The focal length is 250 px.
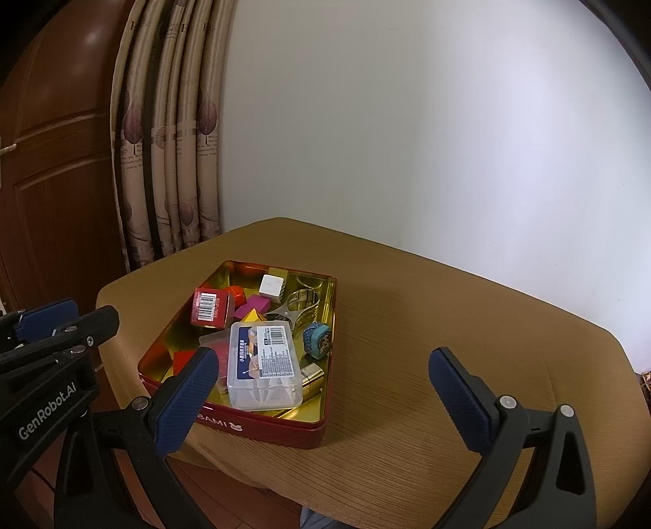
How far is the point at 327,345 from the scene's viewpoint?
11.58 inches

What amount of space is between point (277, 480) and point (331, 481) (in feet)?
0.16

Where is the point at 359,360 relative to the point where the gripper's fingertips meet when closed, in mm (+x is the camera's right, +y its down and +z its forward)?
(44, 76, 193)

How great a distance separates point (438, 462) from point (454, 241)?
1.640 ft

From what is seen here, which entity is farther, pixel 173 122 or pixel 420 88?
pixel 173 122

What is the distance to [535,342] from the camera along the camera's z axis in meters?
0.32

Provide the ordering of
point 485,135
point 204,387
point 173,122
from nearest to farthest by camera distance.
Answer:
point 204,387
point 485,135
point 173,122

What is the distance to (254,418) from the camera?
6.68 inches

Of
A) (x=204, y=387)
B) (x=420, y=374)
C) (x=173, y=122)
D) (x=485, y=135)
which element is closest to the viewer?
(x=204, y=387)

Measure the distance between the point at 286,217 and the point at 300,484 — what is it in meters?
0.70

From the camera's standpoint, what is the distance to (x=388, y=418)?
0.770 feet

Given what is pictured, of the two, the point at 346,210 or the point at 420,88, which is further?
the point at 346,210

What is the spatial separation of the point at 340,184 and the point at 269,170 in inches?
9.74

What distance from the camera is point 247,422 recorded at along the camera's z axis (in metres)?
0.17

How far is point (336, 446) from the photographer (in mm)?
204

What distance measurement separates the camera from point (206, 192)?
0.78m

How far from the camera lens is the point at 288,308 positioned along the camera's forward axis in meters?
0.35

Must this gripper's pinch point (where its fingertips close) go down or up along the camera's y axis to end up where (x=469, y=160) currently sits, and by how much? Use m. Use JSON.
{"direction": "up", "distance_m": 0.297}

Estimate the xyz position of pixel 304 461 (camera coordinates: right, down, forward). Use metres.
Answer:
(-0.020, 0.174, 0.188)

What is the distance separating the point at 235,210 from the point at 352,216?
0.47 metres

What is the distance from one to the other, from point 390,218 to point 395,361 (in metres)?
0.40

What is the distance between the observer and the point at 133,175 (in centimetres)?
54.6

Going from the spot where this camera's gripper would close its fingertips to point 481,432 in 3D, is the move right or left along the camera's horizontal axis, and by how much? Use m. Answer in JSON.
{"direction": "right", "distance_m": 0.047}

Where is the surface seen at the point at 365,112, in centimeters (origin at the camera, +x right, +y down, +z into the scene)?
(9.6, -40.5, 51.2)

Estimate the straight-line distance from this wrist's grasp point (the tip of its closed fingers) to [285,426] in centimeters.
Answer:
9.6

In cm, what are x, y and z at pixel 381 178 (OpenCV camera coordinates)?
(13.6, -24.4, 57.0)

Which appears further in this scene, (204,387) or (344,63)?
(344,63)
